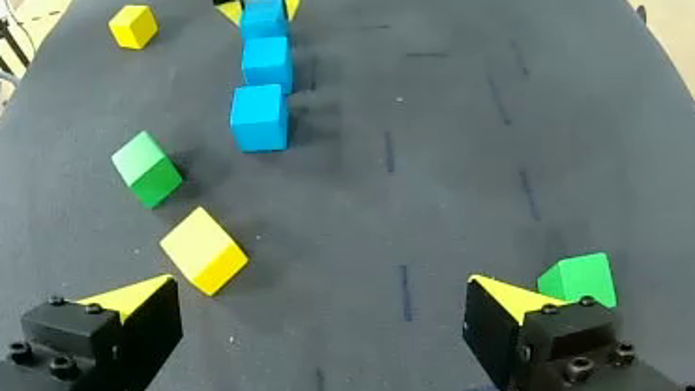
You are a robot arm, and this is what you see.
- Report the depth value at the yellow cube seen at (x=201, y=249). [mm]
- Roughly 183 mm.
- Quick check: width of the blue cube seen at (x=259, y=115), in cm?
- Roughly 3 cm.
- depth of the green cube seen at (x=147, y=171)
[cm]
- Roughly 21 cm.
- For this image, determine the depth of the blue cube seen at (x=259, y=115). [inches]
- Roughly 9 in.
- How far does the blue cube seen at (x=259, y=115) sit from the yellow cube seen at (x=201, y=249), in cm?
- Roughly 9 cm.
